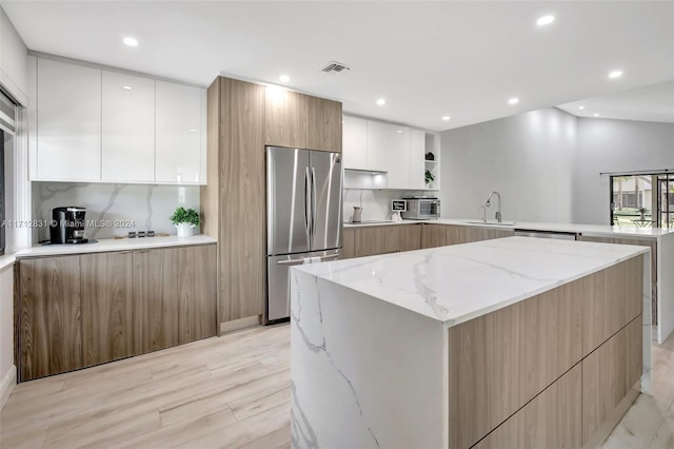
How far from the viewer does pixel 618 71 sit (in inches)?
120

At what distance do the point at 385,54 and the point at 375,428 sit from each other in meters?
2.68

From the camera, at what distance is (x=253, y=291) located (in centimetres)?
329

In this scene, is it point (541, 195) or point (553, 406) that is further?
point (541, 195)

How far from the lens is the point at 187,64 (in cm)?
288

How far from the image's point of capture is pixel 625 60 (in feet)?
9.25

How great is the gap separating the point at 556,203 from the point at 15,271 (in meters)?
9.31

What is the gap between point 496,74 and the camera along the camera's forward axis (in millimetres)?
3174

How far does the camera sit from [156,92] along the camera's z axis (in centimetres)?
310

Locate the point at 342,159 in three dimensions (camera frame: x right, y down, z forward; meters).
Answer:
(0.07, -0.81, 4.14)

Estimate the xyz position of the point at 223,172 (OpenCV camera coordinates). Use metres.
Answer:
(-1.06, -0.49, 3.10)

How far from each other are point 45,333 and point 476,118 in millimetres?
5385

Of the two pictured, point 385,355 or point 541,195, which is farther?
point 541,195

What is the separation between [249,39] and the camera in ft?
8.18

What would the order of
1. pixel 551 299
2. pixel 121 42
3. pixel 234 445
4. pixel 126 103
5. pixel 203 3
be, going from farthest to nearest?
pixel 126 103
pixel 121 42
pixel 203 3
pixel 234 445
pixel 551 299

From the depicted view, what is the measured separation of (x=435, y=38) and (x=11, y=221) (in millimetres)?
3438

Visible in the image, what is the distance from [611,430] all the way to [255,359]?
2320 mm

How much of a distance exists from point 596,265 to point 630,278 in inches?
28.6

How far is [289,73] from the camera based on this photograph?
3.12 meters

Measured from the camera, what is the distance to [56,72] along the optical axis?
8.80 ft

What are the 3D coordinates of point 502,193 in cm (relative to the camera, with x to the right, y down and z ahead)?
(348, -65, 693)

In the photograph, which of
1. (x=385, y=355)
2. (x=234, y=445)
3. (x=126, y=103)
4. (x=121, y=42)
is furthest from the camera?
(x=126, y=103)

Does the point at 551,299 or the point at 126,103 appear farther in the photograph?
the point at 126,103
